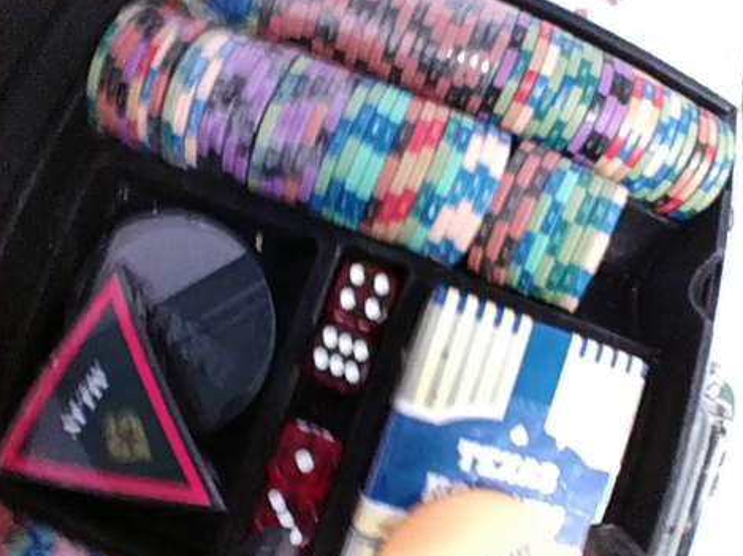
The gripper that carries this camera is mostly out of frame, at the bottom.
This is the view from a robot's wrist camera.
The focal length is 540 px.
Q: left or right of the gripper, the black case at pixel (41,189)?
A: left
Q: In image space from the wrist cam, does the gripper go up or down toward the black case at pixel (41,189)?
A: up
